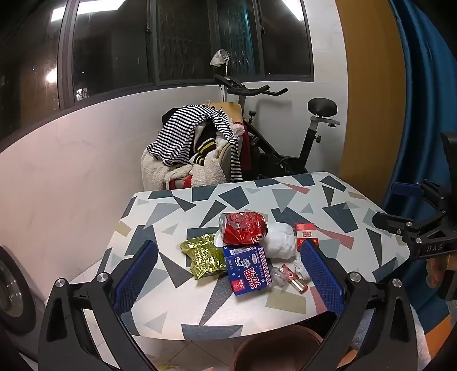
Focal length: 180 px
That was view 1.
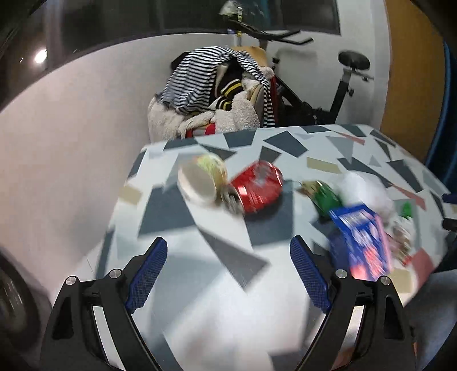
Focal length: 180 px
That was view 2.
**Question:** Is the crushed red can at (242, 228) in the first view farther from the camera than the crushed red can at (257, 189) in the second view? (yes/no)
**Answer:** yes

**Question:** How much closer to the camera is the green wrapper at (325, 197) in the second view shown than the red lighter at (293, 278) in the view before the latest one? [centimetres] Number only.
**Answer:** 7.2

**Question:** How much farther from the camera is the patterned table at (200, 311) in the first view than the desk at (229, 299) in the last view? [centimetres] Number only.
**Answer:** 10.1

